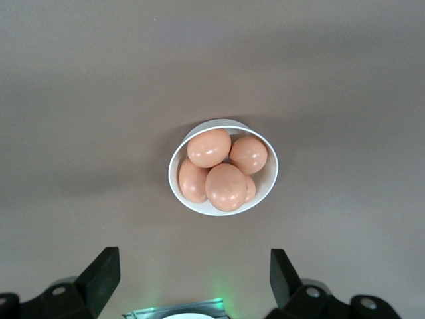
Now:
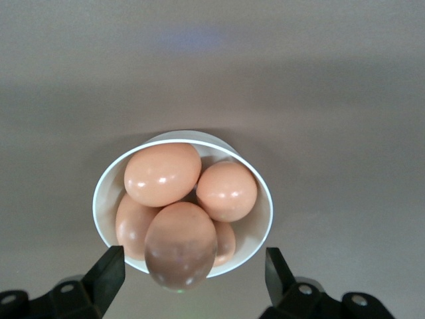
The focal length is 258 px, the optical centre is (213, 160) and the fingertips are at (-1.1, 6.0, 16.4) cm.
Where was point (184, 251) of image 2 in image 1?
[231, 190]
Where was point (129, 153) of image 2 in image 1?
[189, 138]
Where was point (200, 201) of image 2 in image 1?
[233, 161]
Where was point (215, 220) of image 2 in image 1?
[244, 173]
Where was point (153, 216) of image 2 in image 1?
[206, 173]
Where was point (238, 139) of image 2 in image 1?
[251, 120]
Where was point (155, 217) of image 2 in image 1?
[208, 174]
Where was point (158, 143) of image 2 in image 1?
[205, 130]
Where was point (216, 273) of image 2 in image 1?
[243, 209]
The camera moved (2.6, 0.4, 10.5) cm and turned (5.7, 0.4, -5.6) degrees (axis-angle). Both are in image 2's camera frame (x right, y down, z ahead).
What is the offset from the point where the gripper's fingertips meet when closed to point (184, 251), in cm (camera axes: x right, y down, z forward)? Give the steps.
Same point in image 1: (231, 190)
Lens distortion: small
With the camera's turn undone = (231, 190) rotated by (-5.7, -0.4, 5.6) degrees = (225, 218)
Disparity in x = 225 - 184 = 41 px
Pixels from centre = 225 - 213 = 12 px
Depth = (focal length · move right - pixels from centre · move ahead) / disparity = (258 · 2.6 - 12 · 10.5) / 41 = (670.8 - 126) / 41 = 544.8 / 41 = 13.3 cm
Right of the camera = (x - centre x) · depth / focal length = (184 - 213) · 13.3 / 258 = -1.5 cm
Down from the camera = (y - centre y) · depth / focal length = (251 - 160) · 13.3 / 258 = 4.7 cm
From the fingertips = (right, down, depth) - fingertips = (-1.5, 4.7, 13.3) - (-1.1, 6.0, 16.4) = (-0.4, -1.3, -3.1) cm
Between the fingers? maybe
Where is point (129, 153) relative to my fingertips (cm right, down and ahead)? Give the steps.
Same point in image 1: (189, 138)
Lens distortion: small
With the camera's turn undone = (189, 138) rotated by (-5.7, -0.4, 5.6) degrees = (188, 161)
Disparity in x = 188 - 129 = 59 px
Pixels from centre = 188 - 213 = -25 px
Depth = (focal length · move right - pixels from centre · move ahead) / disparity = (258 · 2.6 - (-25) · 10.5) / 59 = (670.8 - (-262.5)) / 59 = 933.3 / 59 = 15.8 cm
Right of the camera = (x - centre x) · depth / focal length = (129 - 213) · 15.8 / 258 = -5.1 cm
Down from the camera = (y - centre y) · depth / focal length = (153 - 160) · 15.8 / 258 = -0.4 cm
From the fingertips = (right, down, depth) - fingertips = (-5.1, -0.4, 15.8) - (-1.1, 6.0, 16.4) = (-4.0, -6.4, -0.6) cm
Between the fingers? no
